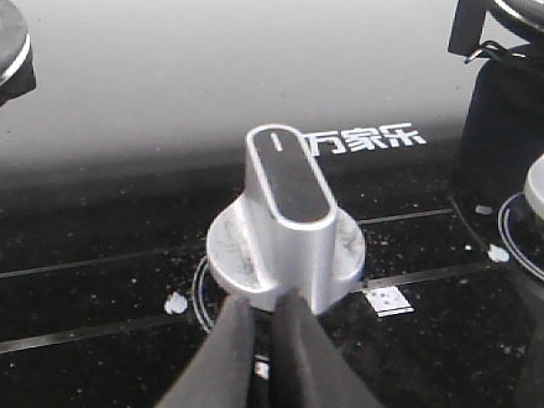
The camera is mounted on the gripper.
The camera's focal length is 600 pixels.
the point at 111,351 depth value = 0.156 metres
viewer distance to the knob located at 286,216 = 0.135 metres
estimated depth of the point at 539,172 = 0.190 metres
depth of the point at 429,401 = 0.148 metres
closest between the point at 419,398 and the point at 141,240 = the point at 419,398
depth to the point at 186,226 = 0.197 metres
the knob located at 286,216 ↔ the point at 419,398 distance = 0.055 metres
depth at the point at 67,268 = 0.180 metres
